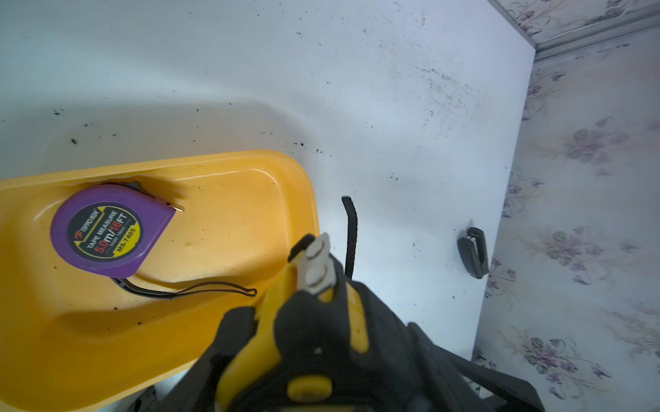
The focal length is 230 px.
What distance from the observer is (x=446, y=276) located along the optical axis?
47.3 cm

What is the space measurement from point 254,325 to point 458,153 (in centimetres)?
46.7

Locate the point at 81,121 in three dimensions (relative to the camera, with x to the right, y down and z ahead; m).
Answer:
(-0.205, -0.065, 0.194)

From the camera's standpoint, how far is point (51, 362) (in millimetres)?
190

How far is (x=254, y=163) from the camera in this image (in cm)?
25.9

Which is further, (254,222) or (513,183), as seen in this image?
(513,183)

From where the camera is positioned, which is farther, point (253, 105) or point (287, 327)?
point (253, 105)

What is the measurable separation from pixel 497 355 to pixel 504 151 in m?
0.481

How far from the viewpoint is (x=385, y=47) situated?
327 millimetres

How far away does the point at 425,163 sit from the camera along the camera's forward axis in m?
0.397

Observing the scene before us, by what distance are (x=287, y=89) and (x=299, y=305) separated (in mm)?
256

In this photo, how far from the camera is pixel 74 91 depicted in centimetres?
18.9

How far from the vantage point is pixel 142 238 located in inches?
7.71

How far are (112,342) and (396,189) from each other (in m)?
0.380

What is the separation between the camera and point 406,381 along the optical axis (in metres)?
0.066

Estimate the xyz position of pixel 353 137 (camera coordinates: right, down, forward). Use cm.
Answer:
(3.9, -8.6, 32.2)

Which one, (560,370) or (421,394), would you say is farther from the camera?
(560,370)
